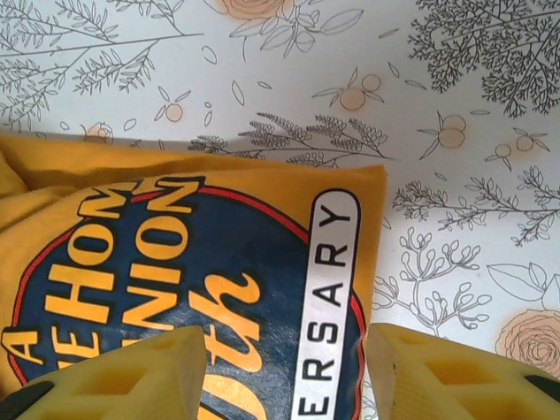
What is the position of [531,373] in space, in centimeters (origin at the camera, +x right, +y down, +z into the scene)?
(4.7, 3.1, 6.4)

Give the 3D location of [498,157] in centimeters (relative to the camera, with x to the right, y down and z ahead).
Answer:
(9.7, -2.3, 15.1)

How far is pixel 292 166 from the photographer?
0.155 m

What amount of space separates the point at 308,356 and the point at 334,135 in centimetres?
9.7

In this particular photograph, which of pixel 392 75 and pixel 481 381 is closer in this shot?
pixel 481 381

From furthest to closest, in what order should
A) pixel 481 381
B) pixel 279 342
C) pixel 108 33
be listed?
pixel 108 33
pixel 279 342
pixel 481 381

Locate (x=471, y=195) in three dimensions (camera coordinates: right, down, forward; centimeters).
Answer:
(8.6, -0.6, 15.3)

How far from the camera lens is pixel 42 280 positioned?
148mm

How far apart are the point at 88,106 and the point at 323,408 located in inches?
7.35

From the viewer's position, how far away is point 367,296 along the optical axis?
13.6cm

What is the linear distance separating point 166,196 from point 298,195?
0.056m

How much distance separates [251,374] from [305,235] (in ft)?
0.189

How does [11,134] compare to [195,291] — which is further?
[11,134]

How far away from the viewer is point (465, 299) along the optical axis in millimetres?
155

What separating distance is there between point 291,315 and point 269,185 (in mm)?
51

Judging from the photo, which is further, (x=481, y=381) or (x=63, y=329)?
(x=63, y=329)

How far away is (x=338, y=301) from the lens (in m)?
0.132

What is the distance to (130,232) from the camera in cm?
14.4

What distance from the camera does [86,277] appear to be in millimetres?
144

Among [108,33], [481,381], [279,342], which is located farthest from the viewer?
[108,33]

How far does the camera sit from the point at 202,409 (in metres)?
0.137

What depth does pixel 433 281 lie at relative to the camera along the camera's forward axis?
15.8 centimetres
